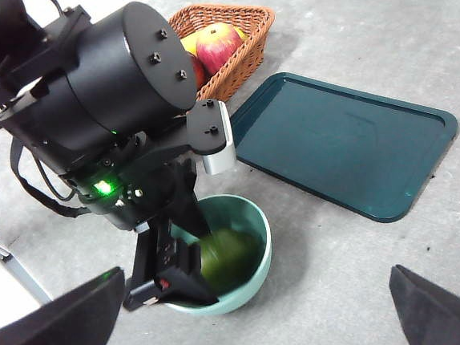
Moving forward 64cm along where it's aimed, does the hand stay short of the dark green tray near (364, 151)?
No

What left-right shift would put the TCP in line with the dark green tray?
Right 12.3cm

